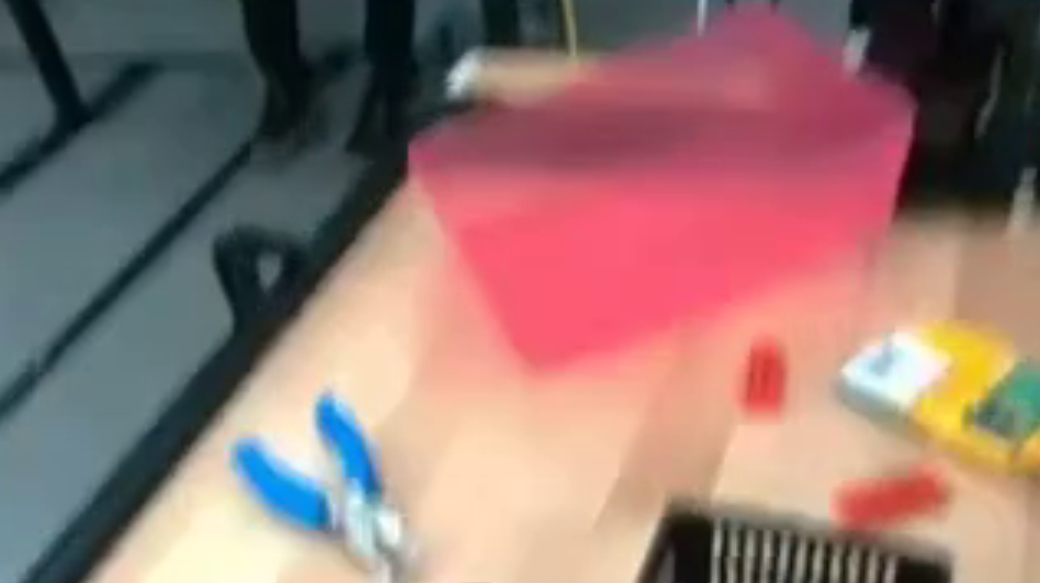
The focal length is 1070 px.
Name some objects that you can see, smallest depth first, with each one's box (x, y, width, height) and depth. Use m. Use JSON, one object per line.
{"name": "red block", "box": [833, 468, 115, 59], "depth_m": 0.505}
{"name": "blue-handled pliers", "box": [230, 392, 185, 188], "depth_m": 0.533}
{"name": "red block", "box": [744, 343, 43, 72], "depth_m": 0.578}
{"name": "red block", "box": [411, 10, 501, 359], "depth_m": 0.717}

